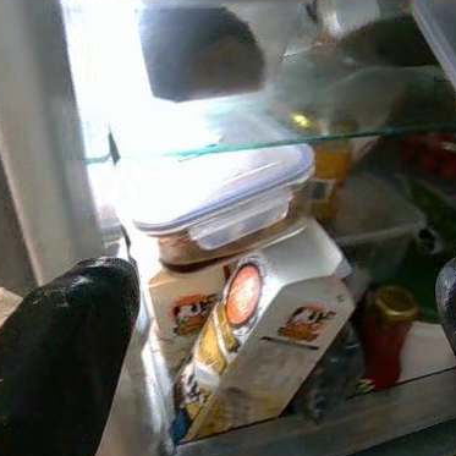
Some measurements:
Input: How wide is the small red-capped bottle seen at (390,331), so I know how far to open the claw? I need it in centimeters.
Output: approx. 4.3 centimeters
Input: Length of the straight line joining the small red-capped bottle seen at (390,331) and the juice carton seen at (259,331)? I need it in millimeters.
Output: approx. 128 millimeters
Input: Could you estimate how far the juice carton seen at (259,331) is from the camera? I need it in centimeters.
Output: approx. 35.2 centimeters
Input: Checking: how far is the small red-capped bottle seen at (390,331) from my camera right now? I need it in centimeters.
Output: approx. 41.7 centimeters
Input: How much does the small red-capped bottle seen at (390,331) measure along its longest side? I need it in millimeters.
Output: approx. 88 millimeters
